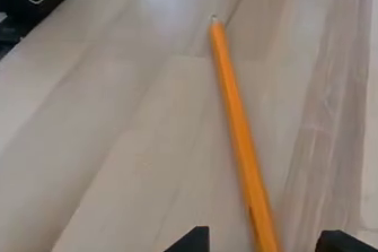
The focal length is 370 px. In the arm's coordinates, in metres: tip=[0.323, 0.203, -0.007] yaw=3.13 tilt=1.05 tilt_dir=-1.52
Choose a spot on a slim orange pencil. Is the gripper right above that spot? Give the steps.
Slim orange pencil: pixel (247, 187)
Where the gripper would land: (262, 242)
Offset right in the picture ~ -0.003 m
Offset up in the picture ~ 0.021 m
Picture right, in the arm's axes = (cos(yaw), sin(yaw)) = (cos(3.13), sin(3.13)) = (-1.000, 0.012)
Picture up, in the arm's axes = (-sin(yaw), cos(yaw)) = (-0.012, -1.000)
Move = offset right * picture right + offset up * picture up = -0.003 * (-1.000, 0.012) + 0.021 * (-0.012, -1.000) = (0.003, -0.021) m
New position = tip + move = (0.323, 0.203) + (0.003, -0.021) = (0.326, 0.182) m
Distance to move = sqrt(0.003**2 + (-0.021)**2) = 0.021 m
Lined up (within 0.02 m)? 0.021 >= 0.02, so no
